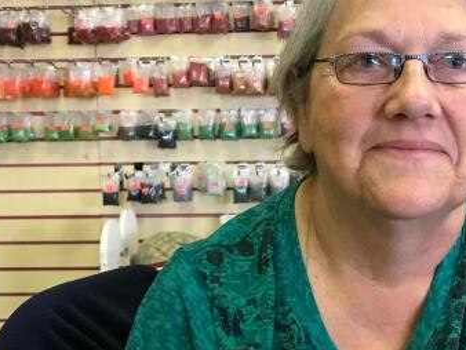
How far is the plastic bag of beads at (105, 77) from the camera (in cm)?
428.5
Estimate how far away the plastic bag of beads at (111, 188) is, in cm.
431.6
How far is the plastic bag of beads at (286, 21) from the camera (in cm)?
410.5
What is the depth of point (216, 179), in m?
4.250
